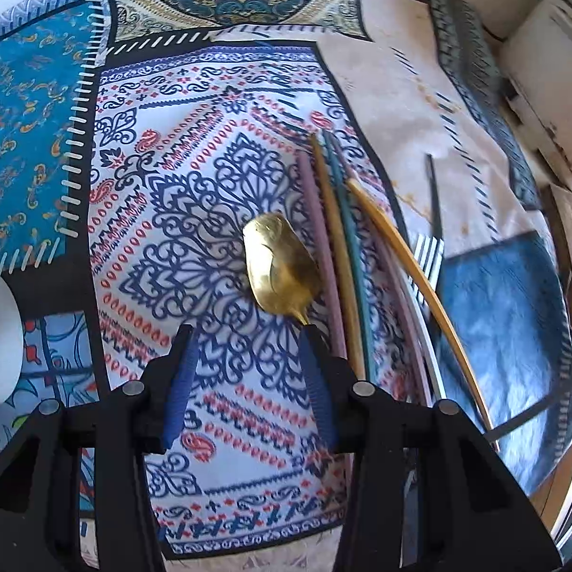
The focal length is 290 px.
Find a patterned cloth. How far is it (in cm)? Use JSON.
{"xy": [21, 188], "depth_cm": 13.7}
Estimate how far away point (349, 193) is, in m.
0.151
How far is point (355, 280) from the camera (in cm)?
13.6
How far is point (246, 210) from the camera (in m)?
0.148
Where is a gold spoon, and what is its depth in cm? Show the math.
Pixel: (283, 273)
Edges: (263, 214), (298, 320)
Span in the image = √((298 − 263)² + (320 − 214)²) = 112 px
Physical span ≈ 5.2 cm
Distance from the camera = focal length × physical span ÷ span in the image = 290 × 5.2 ÷ 112 = 13.5 cm
